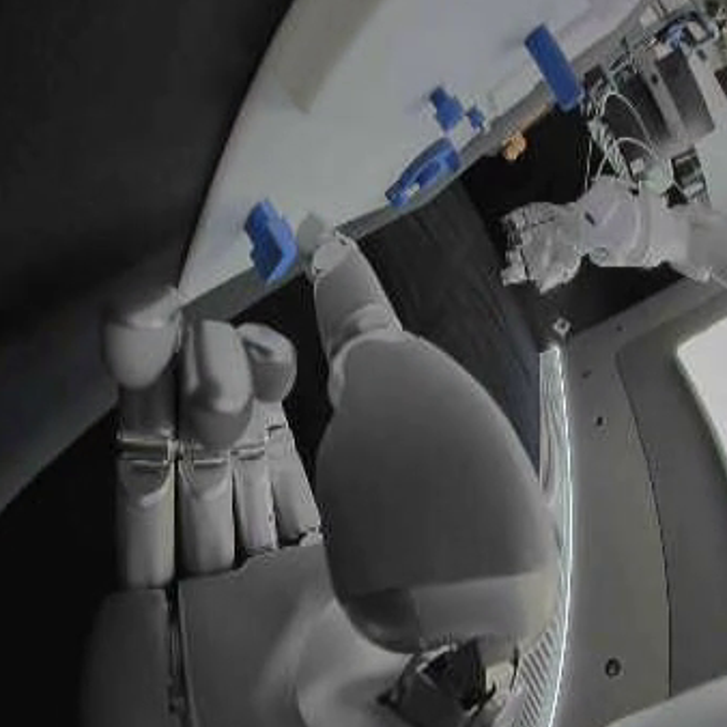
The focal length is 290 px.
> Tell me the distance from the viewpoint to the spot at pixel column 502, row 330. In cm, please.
199.7 cm.
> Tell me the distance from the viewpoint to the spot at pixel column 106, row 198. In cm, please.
5.4 cm.
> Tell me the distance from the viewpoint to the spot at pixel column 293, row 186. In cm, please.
12.6 cm.
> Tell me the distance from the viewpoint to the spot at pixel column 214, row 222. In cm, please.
10.2 cm.
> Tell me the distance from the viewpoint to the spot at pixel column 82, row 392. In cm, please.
11.4 cm.
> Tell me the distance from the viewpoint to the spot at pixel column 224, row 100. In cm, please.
6.3 cm.
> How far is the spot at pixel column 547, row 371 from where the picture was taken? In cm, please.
240.0 cm.
